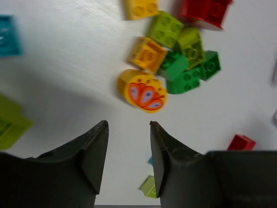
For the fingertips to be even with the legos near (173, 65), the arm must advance 0.089 meters.
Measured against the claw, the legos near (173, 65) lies right.
